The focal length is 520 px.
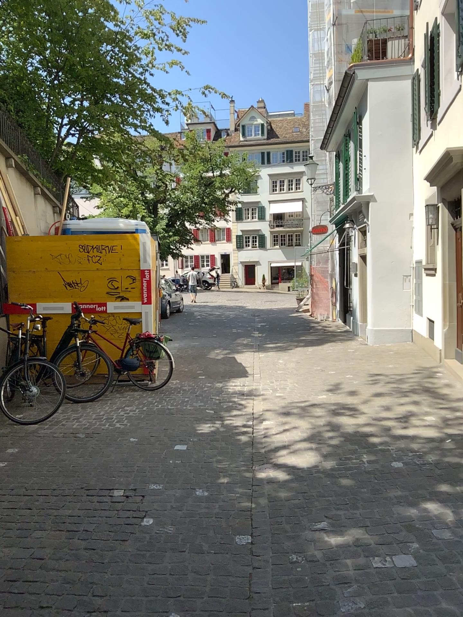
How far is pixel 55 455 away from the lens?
4355mm

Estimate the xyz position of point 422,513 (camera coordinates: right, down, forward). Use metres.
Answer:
(1.16, 1.26, 3.16)

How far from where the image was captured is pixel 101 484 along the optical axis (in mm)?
3799

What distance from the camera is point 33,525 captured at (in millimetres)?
3186

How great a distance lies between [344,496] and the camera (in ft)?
11.4

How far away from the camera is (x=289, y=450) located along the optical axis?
174 inches

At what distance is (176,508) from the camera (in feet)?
11.2

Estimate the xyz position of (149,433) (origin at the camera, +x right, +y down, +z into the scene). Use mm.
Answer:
(-789, 1210, 4918)

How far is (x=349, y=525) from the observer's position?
10.1 feet

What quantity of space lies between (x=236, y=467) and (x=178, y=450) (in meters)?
0.62

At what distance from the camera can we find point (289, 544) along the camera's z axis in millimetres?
2934

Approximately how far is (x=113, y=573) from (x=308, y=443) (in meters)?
2.27

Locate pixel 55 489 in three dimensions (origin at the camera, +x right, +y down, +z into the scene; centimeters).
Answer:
(-127, 131, 371)

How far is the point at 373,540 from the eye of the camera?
2.90m
